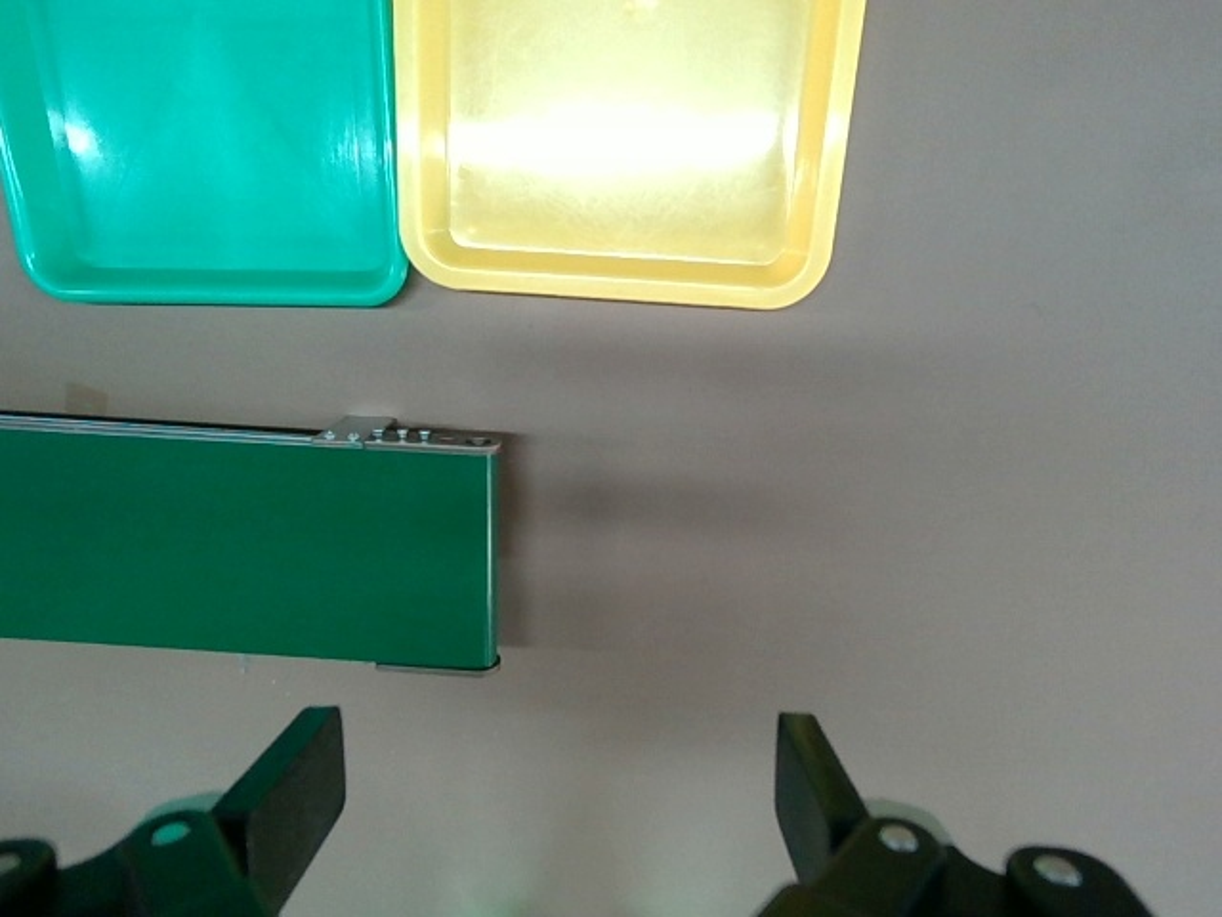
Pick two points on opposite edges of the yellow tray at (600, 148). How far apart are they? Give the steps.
Real span ~ 26.4 cm
Edge pixels: (400, 154), (842, 154)
Span in the image = 842 - 400 = 442 px
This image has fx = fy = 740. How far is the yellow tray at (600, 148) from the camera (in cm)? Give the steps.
Distance from the camera = focal length * real span / span in the image = 740 * 26.4 / 442 = 44.2 cm
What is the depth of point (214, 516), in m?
0.47
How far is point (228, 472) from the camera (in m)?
0.46
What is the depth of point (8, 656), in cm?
58.8
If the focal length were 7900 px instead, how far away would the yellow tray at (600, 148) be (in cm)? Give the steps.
Distance from the camera = focal length * real span / span in the image = 7900 * 26.4 / 442 = 471.9 cm
